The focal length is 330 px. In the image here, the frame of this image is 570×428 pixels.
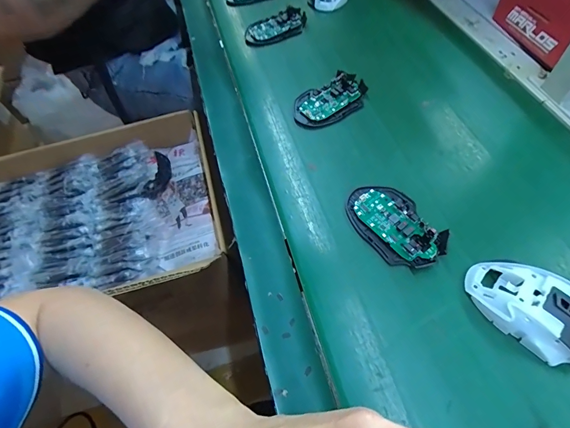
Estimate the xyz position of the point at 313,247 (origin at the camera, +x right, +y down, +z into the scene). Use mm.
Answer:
(31, 37, 363)

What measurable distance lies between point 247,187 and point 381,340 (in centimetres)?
22.9

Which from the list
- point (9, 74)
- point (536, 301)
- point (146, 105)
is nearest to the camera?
point (536, 301)

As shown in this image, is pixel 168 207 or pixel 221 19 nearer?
pixel 221 19

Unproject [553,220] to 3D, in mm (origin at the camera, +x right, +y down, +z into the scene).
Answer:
(331, 9, 407)

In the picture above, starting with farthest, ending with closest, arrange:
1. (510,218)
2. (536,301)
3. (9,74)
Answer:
(9,74) > (510,218) > (536,301)

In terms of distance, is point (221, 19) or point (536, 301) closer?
point (536, 301)

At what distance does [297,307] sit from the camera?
0.333m

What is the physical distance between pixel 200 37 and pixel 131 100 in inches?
15.01

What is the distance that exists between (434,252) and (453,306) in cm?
5.5

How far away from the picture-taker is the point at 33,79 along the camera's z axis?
1548 millimetres

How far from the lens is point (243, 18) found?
0.597 meters

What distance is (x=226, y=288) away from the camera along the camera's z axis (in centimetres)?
65.8

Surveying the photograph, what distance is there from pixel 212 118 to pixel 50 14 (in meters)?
0.359

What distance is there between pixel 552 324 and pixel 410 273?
0.389 ft

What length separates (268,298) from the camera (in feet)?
1.113

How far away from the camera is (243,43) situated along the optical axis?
564mm

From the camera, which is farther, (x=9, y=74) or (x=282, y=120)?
(x=9, y=74)

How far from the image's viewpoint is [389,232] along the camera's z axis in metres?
0.357

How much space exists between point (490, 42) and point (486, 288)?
1.434 ft

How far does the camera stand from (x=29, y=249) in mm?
629

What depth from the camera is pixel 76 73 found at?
82.4 cm

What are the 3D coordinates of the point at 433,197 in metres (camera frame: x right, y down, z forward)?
(0.185, -0.020, 0.414)
